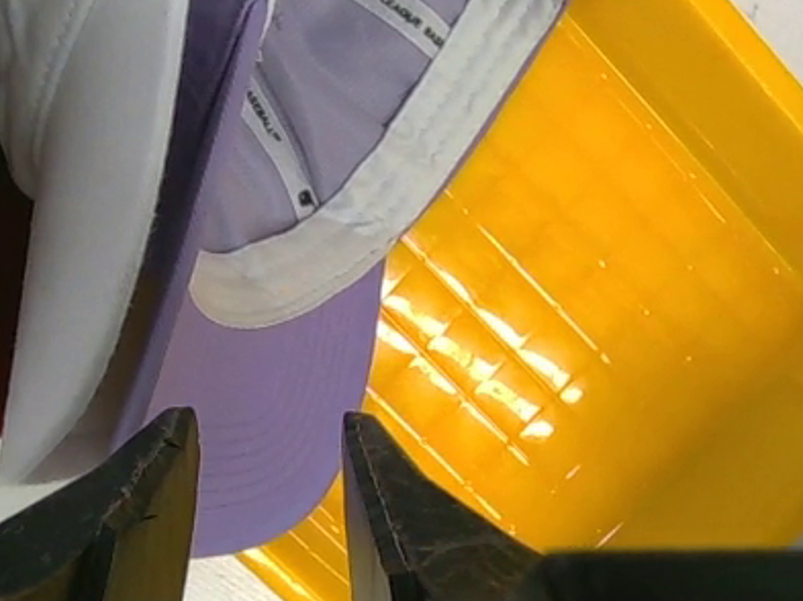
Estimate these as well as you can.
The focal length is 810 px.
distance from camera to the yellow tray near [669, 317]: 33.3 centimetres
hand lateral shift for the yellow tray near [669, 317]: Right 15.9 centimetres
